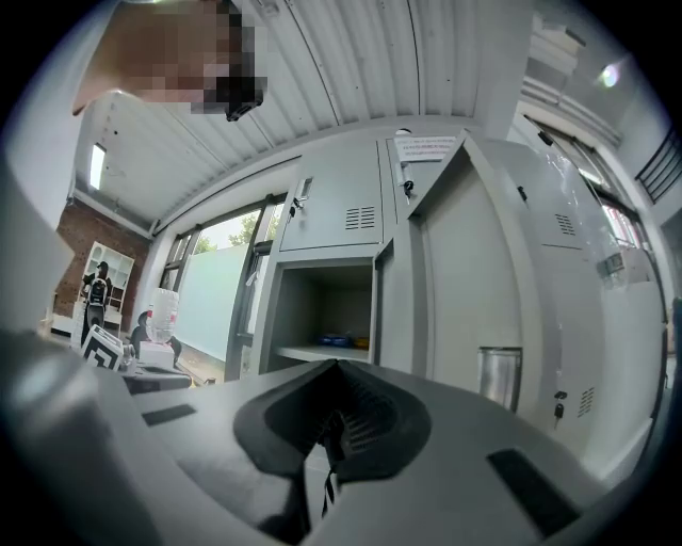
What's the range from the camera to the spot at (x=355, y=175) (centimetres)?

41.8 centimetres.

If I'm looking through this camera, how far away is the spot at (x=206, y=191) (centimetres)?

154.2 centimetres.

What's the z-distance of the spot at (x=320, y=282) from the camera (centimetres)?

58.6 centimetres.

From where this photo was taken, how far away is the spot at (x=232, y=167) (centimetres)?

147.8 centimetres.

nearer the camera? the spot at (x=320, y=236) or the spot at (x=473, y=251)

The spot at (x=473, y=251).

Is the spot at (x=364, y=246) nearer than 24 centimetres to the camera or not? True or false?

False.

how far is it the spot at (x=473, y=251) to the spot at (x=232, y=167)
Report lengths in centimetres.

232.3 centimetres.

